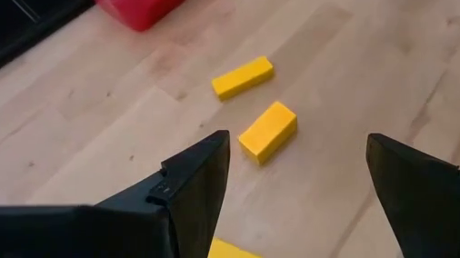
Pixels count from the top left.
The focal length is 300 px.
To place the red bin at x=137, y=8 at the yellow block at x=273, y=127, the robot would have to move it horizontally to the right in the image.
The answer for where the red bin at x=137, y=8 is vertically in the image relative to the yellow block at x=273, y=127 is up.
